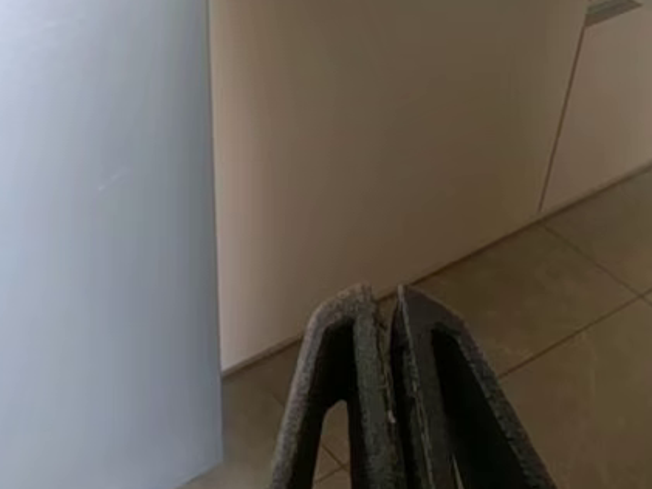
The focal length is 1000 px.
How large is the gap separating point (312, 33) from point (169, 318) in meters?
0.335

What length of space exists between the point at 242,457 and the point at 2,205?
565 millimetres

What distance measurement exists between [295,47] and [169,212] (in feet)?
0.776

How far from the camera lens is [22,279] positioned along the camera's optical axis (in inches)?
35.48

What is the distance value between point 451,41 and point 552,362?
1.650 ft

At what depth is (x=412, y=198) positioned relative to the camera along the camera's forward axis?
1.358 m

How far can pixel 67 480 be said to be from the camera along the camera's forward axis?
1.083 meters

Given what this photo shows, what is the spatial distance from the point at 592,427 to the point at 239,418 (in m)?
0.483

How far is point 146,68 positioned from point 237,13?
0.562 ft

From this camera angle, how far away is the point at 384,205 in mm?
1331

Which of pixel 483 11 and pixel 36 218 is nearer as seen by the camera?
pixel 36 218

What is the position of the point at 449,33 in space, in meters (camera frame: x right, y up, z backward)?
(0.145, 0.248, -1.228)

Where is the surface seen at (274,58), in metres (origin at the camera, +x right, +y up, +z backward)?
(-0.055, 0.192, -1.071)

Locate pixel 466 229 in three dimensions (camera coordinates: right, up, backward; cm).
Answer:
(20.3, 2.0, -148.5)

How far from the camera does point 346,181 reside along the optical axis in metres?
1.253

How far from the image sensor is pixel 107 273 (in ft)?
3.151

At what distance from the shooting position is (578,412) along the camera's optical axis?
1.390 metres

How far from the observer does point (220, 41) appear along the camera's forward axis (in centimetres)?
101.9

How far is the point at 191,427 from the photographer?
1.171 m
